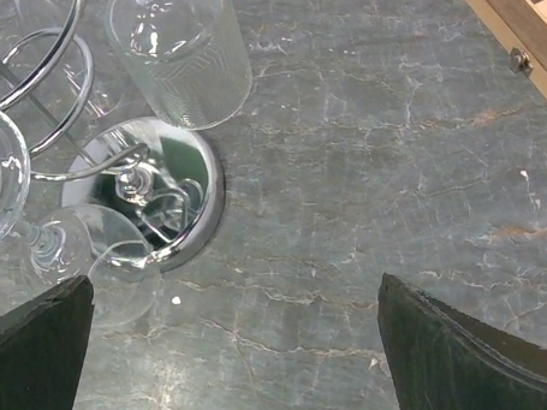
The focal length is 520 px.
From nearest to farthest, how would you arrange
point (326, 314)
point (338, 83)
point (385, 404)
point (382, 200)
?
point (385, 404) → point (326, 314) → point (382, 200) → point (338, 83)

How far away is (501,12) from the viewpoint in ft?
1.463

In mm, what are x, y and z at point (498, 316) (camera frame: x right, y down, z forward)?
(158, 79, 373)

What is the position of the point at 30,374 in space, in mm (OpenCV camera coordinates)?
(-49, 34, 100)

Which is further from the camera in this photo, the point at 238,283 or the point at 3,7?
the point at 3,7

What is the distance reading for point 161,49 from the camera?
264 millimetres

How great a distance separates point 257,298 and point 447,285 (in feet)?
0.463

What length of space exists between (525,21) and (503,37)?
0.068ft

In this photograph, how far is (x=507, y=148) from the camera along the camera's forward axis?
1.385ft

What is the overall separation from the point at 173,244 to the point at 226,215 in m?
0.051

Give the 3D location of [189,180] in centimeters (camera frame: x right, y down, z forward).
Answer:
(-7.2, -2.0, 43.9)

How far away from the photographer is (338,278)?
0.400 metres

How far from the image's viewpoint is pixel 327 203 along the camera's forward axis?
0.425 m

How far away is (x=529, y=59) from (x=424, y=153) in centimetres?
11.1

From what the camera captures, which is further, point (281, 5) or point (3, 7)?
point (3, 7)

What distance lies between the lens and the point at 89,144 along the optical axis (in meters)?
0.475

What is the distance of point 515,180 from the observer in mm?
411

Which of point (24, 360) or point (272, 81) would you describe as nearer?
point (24, 360)

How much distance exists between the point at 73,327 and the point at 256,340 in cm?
27.4

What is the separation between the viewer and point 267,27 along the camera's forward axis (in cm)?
50.4

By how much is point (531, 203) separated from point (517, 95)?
0.096 m

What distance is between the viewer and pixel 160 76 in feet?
0.898

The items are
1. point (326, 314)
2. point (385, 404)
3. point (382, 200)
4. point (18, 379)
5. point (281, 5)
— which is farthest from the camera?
point (281, 5)
